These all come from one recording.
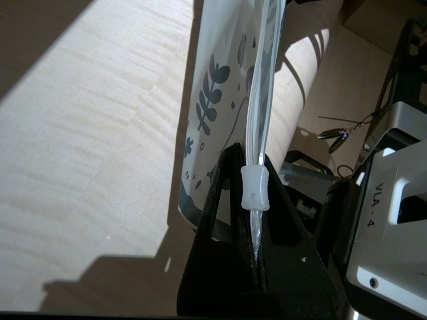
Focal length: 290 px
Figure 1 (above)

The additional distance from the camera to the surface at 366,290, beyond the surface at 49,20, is eleven centimetres.
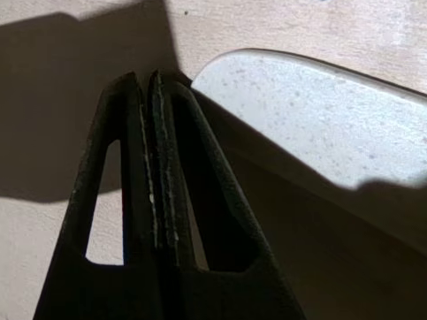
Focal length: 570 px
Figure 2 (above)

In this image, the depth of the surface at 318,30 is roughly eleven centimetres.
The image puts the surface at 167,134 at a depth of eleven centimetres.
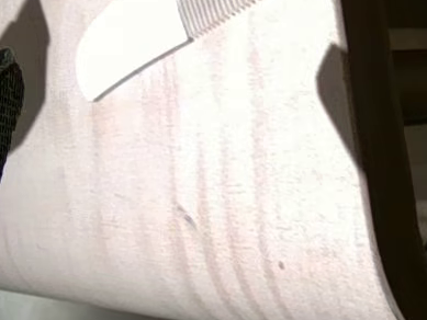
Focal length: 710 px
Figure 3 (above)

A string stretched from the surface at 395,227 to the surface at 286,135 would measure three centimetres.
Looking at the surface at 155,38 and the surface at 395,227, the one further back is the surface at 155,38.
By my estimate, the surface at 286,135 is eighteen centimetres from the camera.
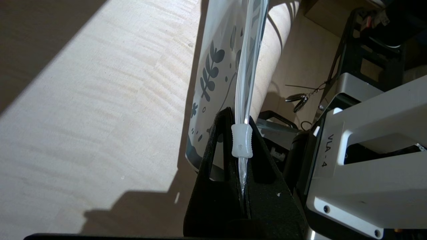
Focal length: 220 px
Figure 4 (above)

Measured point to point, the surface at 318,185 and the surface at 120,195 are thirty centimetres apart.
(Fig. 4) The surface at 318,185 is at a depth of thirty-four centimetres.
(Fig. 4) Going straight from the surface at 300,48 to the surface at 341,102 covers ninety-five centimetres.
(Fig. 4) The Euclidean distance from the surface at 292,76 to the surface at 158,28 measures one hundred five centimetres.
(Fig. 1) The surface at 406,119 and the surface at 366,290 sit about twenty-four centimetres from each other.
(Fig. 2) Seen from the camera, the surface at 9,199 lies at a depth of sixteen centimetres.
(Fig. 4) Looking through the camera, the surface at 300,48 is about one hundred twenty-four centimetres away.
